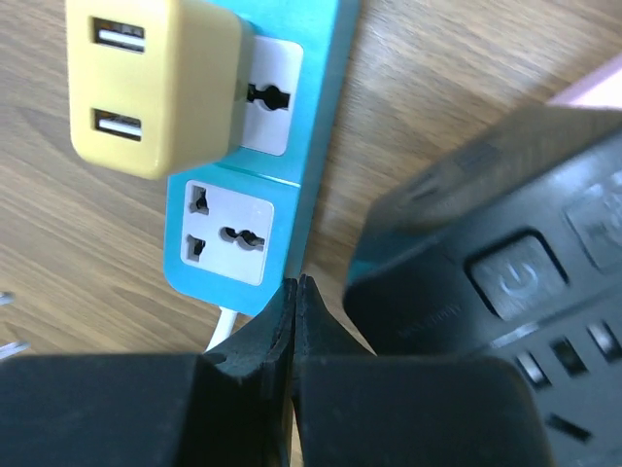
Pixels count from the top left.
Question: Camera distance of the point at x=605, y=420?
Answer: 7.1cm

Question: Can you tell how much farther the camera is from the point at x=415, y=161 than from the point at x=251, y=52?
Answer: 3.5cm

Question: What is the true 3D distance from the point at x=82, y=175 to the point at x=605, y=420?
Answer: 20.8cm

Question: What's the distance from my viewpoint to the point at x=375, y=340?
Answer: 7.8cm

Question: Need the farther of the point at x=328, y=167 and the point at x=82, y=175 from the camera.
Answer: the point at x=82, y=175

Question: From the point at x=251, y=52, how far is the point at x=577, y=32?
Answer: 10.4cm

